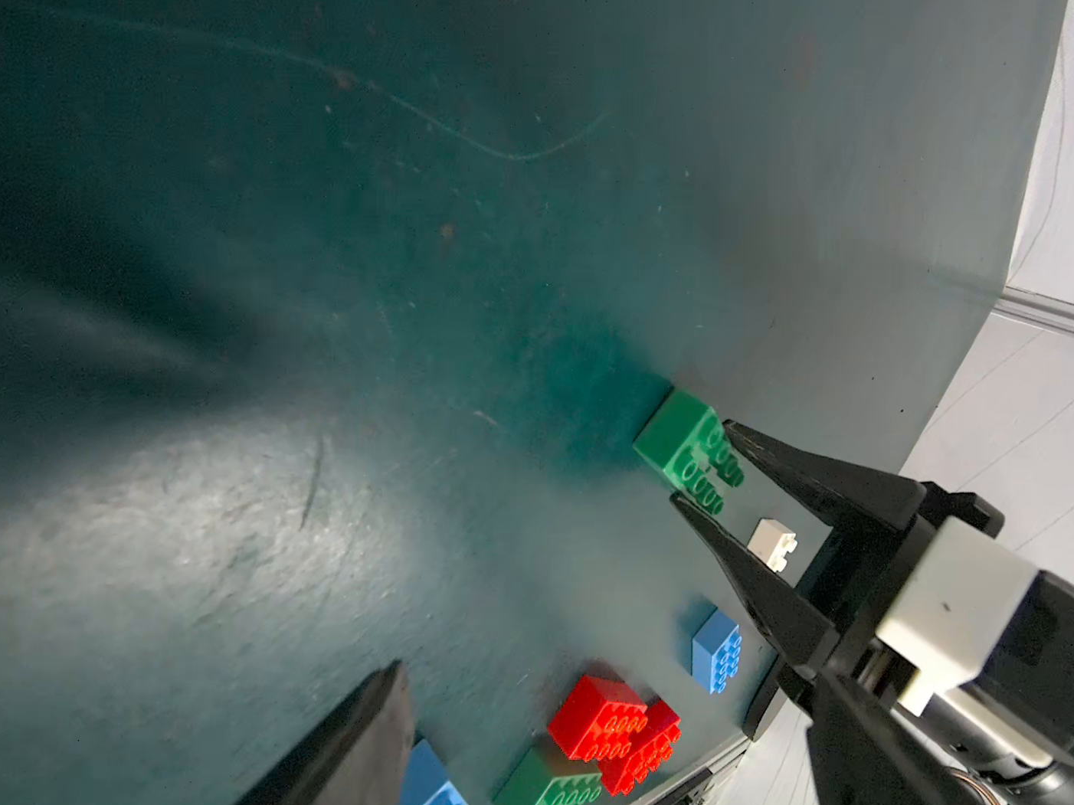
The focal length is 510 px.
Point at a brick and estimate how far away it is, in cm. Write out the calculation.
Position in the image: (685, 448)
Edge pixels: (671, 484), (719, 420)
Size in pixels = √((719 - 671)² + (484 - 420)²) = 80 px
Physical size ≈ 3.2 cm
Distance from the camera = focal length × physical size / size in pixels = 510 × 3.2 / 80 = 20.4 cm
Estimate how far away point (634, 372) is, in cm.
19.0
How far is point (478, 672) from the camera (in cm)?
19.9
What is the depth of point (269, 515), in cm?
11.5
